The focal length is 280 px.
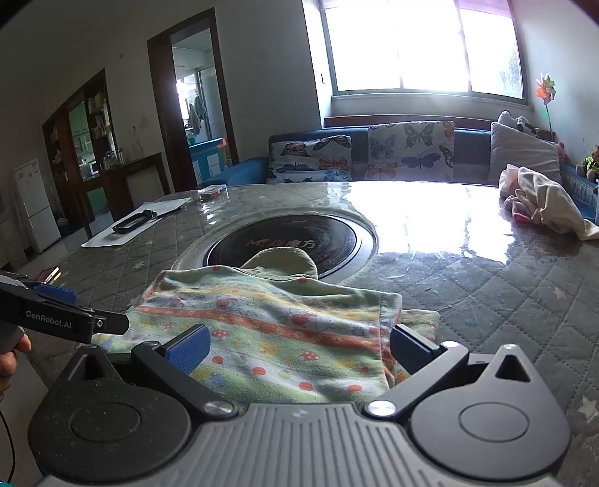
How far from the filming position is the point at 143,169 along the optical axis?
2558 millimetres

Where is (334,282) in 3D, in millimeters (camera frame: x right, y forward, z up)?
(39, 311, -26)

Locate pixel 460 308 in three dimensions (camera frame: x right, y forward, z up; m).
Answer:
(0.156, 0.236, -0.047)

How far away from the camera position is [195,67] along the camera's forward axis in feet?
10.997

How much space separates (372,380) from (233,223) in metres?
0.424

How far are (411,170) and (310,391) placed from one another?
1.765m

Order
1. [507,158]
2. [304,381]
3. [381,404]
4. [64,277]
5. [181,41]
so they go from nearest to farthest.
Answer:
[381,404] → [304,381] → [64,277] → [507,158] → [181,41]

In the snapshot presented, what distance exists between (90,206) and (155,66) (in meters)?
2.410

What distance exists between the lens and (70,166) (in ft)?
10.327

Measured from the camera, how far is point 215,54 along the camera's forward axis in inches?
72.94

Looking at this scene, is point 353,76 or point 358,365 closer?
point 358,365

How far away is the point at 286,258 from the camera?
337 millimetres

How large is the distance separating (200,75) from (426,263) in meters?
4.682

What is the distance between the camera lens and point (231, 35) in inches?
68.05

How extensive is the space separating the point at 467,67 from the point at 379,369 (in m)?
3.014

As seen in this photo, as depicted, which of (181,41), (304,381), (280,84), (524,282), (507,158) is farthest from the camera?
(181,41)

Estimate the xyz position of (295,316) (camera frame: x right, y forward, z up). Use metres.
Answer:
(-0.004, 0.233, -0.048)

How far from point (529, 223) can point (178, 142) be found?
300.2cm

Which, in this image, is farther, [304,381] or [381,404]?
[304,381]

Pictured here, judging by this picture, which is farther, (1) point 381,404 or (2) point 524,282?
(2) point 524,282

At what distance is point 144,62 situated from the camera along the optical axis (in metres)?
2.008

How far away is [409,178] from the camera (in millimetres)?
1650

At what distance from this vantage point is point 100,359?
63mm
